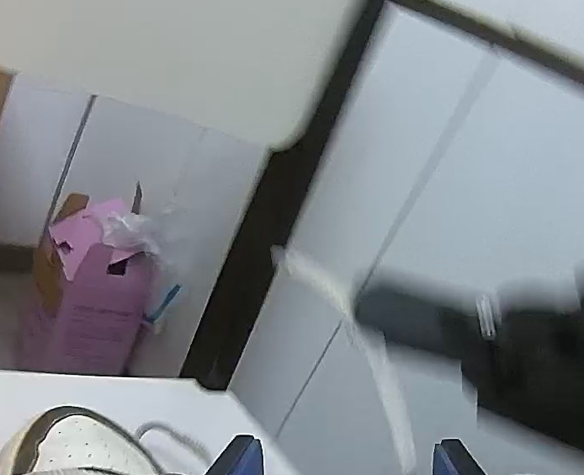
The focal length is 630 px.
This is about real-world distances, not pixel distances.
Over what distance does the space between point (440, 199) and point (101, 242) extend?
45.6 cm

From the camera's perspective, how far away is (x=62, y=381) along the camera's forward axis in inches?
14.77

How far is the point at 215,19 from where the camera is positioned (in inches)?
13.88

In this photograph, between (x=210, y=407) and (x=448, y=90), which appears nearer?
(x=210, y=407)

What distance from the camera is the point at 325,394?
2.274ft

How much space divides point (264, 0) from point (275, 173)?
0.12 metres

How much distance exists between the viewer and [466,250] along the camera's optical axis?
23.42 inches

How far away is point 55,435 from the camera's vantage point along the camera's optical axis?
25.8 cm

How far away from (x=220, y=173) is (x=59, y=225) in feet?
0.90

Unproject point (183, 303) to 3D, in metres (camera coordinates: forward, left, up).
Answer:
(0.869, 0.153, -0.090)

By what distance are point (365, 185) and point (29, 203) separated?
2.546ft

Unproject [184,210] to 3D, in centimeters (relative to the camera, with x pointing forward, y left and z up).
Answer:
(87.8, 15.1, 3.8)

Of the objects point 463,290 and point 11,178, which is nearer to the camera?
point 463,290

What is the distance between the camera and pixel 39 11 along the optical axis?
0.29 metres

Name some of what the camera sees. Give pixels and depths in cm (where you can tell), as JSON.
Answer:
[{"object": "white lace", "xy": [397, 412]}, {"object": "pink box", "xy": [94, 293], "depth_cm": 83.7}]

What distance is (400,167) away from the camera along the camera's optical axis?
0.66 metres

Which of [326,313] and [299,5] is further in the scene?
[326,313]

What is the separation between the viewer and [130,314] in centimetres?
87.8
